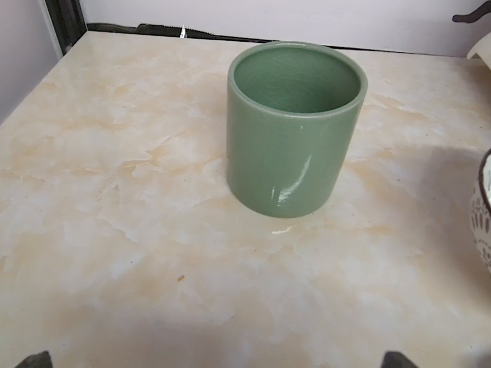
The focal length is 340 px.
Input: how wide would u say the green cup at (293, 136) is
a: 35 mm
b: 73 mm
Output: b
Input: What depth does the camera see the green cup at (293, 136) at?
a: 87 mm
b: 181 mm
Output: b
